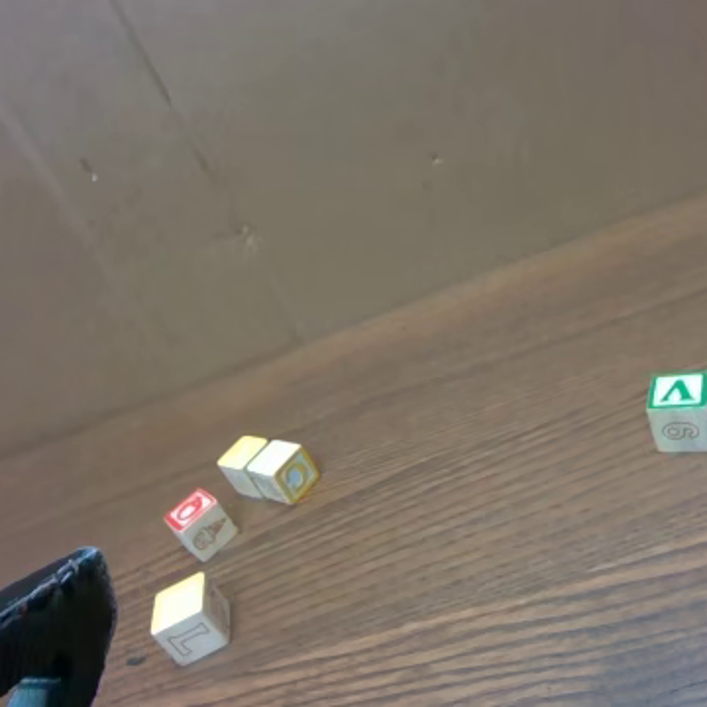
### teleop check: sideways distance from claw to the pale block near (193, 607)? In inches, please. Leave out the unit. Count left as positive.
4.7

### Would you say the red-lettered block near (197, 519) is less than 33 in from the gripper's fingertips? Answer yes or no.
yes

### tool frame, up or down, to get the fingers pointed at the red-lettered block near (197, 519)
down

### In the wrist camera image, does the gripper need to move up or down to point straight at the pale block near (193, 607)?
down

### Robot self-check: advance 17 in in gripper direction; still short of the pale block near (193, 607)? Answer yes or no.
no

